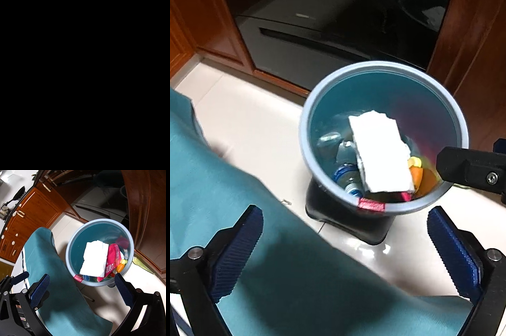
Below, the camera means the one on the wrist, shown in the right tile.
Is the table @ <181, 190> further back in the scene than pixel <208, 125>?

nope

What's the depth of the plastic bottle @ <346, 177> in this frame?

~38.5 cm

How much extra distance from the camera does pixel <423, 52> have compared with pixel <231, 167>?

~10.3 cm

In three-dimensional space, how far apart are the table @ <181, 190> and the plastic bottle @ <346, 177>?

~26.5 cm

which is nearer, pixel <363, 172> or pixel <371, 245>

pixel <363, 172>

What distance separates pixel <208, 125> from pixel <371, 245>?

~79.7 cm

